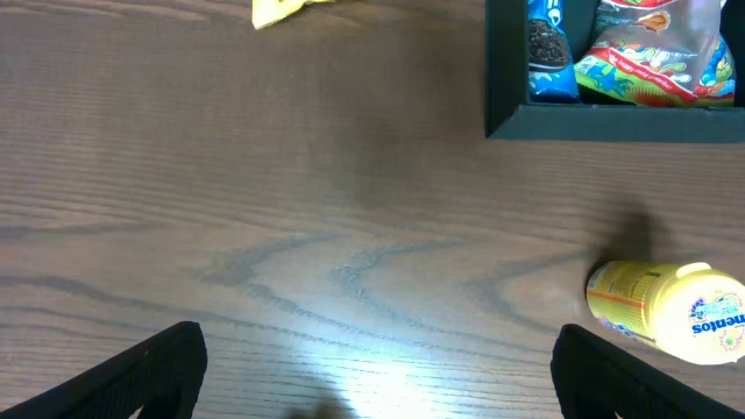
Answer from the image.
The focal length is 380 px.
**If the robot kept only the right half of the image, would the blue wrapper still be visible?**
yes

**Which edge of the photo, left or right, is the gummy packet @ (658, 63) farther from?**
left

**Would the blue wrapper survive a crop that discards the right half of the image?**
no

